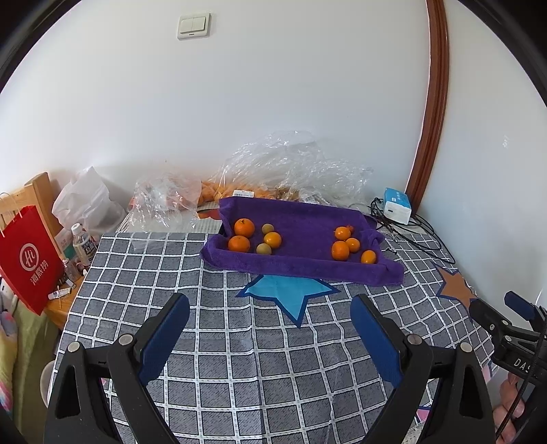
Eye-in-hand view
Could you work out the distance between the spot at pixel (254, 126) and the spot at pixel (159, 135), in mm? 285 mm
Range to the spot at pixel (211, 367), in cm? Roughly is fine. 21 cm
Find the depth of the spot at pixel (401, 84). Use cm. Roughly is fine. 47 cm
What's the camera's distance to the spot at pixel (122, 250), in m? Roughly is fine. 0.35 m
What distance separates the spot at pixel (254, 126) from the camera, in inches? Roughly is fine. 21 in
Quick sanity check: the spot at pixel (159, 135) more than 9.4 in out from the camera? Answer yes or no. yes
